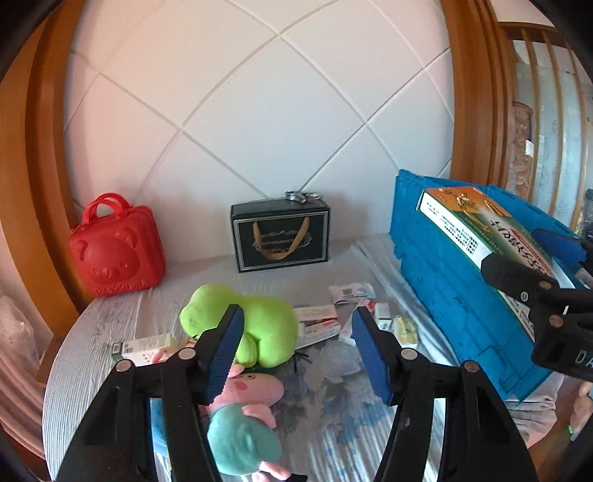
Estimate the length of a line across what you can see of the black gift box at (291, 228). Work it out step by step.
True span ≈ 27.0 cm
Opposite edges: (233, 236), (329, 224)
Span in pixels = √((329 − 233)² + (236 − 224)²) = 97 px
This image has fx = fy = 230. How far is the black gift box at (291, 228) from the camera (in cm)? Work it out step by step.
Distance from the camera = focal length × true span ÷ span in pixels = 230 × 27.0 ÷ 97 = 64.0 cm
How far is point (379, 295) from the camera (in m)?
0.552
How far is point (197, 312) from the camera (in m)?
0.307
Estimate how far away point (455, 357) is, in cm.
33.6
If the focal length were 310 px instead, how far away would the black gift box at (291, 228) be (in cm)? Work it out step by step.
Distance from the camera = focal length × true span ÷ span in pixels = 310 × 27.0 ÷ 97 = 86.3 cm
